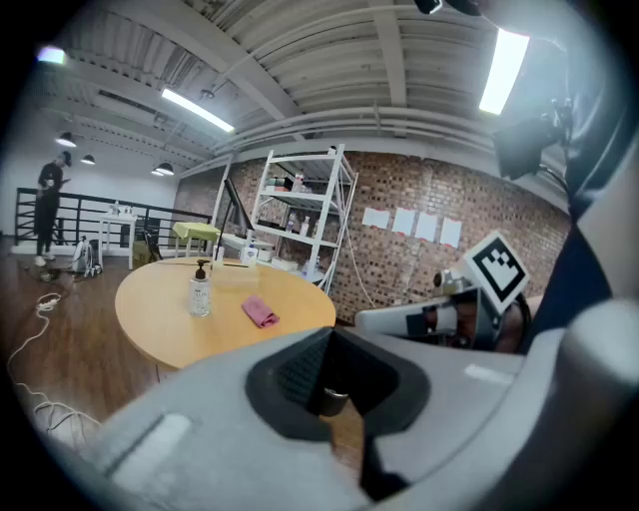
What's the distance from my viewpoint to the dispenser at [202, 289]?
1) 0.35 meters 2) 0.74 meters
1)
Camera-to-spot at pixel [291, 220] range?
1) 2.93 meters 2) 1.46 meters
2)
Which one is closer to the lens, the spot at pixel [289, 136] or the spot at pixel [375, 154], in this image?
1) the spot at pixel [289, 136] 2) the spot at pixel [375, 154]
2)
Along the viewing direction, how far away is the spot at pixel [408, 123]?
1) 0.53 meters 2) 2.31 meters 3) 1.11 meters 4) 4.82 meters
3)
